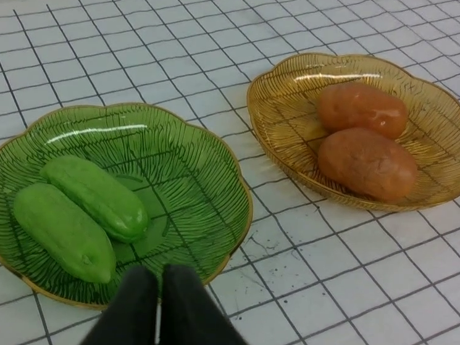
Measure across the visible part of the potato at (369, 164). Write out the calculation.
Real span ≈ 9.5 cm
Edge pixels: (323, 142), (413, 185)
Apparent span = sqrt((413 - 323)^2 + (185 - 142)^2) = 100 px
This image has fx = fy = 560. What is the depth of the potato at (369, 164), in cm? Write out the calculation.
Distance from the camera = focal length * real span / apparent span = 560 * 9.5 / 100 = 53.2 cm
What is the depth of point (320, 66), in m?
0.68
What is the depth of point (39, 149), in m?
0.56
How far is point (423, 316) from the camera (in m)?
0.49
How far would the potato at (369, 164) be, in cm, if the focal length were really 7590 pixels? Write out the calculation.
Distance from the camera = focal length * real span / apparent span = 7590 * 9.5 / 100 = 721.0 cm
